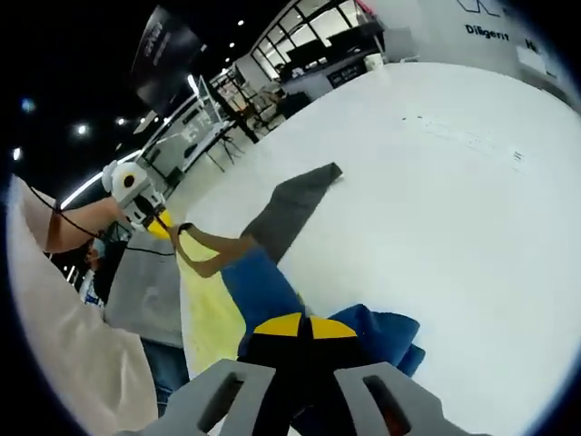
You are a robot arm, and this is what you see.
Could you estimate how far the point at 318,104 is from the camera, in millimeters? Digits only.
607
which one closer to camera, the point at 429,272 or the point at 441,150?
point at 429,272
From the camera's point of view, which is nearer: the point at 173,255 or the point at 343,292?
point at 343,292
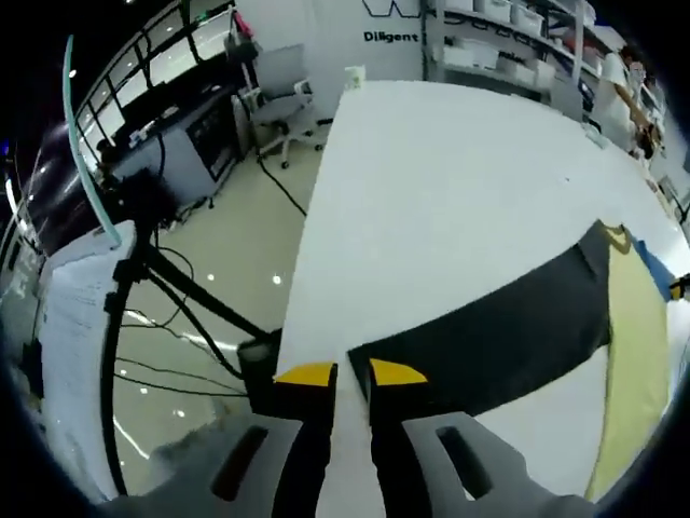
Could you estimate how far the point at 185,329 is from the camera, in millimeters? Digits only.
1064
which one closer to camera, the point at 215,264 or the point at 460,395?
point at 460,395
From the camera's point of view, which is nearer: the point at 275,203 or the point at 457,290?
point at 457,290
